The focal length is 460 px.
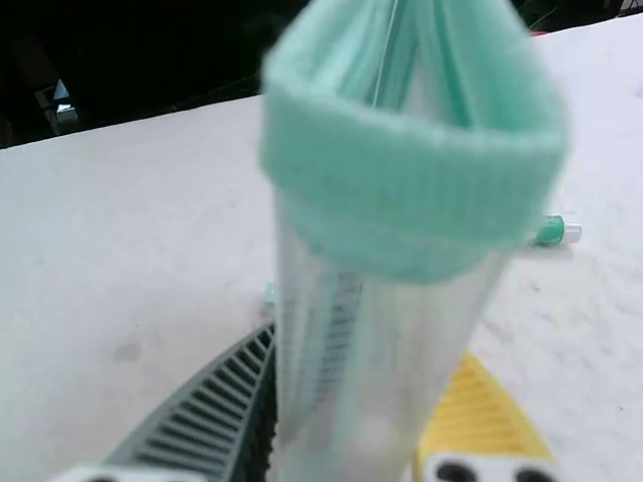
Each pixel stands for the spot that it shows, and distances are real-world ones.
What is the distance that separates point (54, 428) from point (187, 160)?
0.774 ft

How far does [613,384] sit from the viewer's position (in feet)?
0.817

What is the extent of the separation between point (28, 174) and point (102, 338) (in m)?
0.208

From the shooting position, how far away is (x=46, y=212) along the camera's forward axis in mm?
367

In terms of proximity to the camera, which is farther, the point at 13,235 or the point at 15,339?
the point at 13,235

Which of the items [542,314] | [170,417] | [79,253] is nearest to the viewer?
[170,417]

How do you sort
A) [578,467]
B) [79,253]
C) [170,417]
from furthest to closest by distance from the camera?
[79,253] > [578,467] > [170,417]

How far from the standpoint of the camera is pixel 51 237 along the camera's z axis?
34.7 centimetres

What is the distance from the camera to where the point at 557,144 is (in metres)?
0.391

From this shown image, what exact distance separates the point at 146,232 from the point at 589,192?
341 millimetres

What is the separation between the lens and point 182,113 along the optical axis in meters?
0.462

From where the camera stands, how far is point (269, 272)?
1.024ft

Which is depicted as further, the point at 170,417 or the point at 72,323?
the point at 72,323

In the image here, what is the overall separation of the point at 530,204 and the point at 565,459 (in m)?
0.174

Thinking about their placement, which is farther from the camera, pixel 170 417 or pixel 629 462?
pixel 629 462

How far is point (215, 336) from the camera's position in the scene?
0.916ft

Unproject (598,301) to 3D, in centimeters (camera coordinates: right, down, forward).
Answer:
(17.3, 3.8, 28.7)

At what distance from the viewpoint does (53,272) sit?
322 mm

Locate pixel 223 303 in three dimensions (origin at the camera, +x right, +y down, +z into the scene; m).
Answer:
(-0.063, 0.041, 0.296)

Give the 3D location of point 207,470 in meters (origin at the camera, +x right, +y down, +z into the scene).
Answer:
(-0.020, 0.041, 0.082)

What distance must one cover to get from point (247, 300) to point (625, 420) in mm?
220

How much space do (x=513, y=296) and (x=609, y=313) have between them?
0.185ft

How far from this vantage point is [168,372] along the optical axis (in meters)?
0.264
